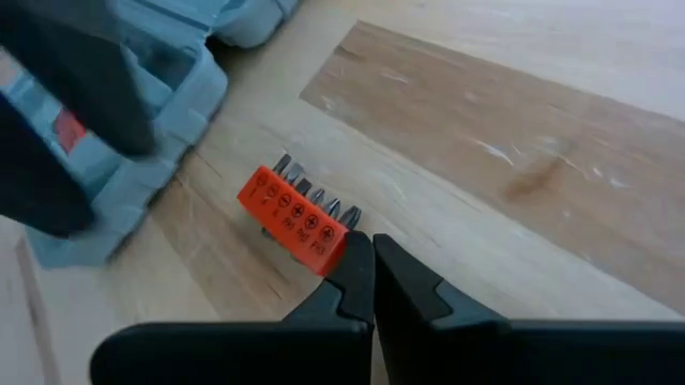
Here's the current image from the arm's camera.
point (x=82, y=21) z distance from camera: 9.5 cm
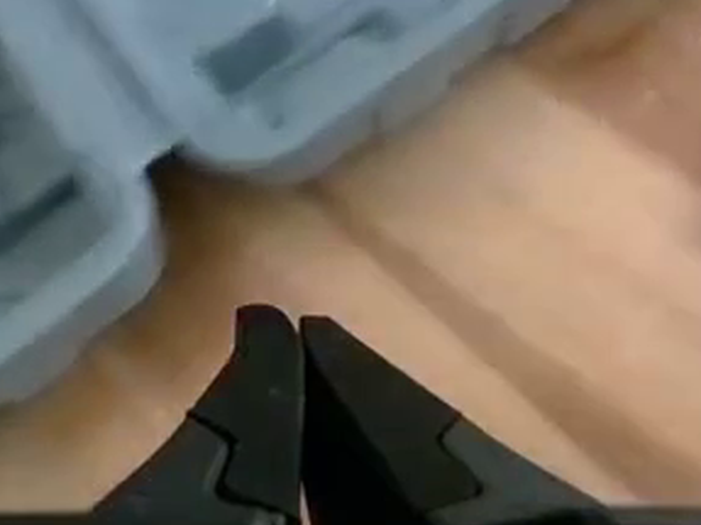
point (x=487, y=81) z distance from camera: 15.5 cm
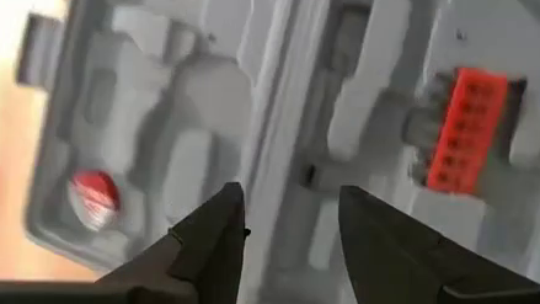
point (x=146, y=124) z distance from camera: 20.9 cm
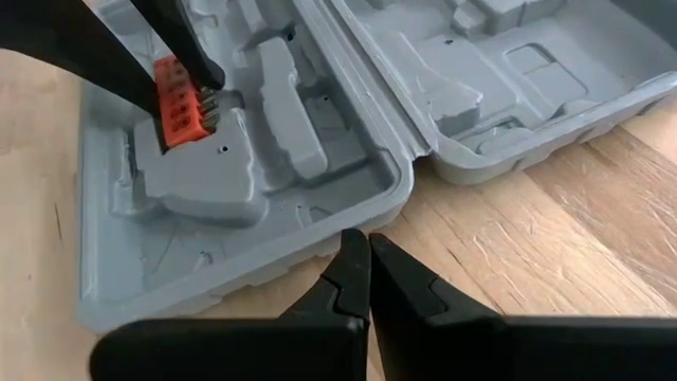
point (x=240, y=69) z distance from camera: 17.2 cm
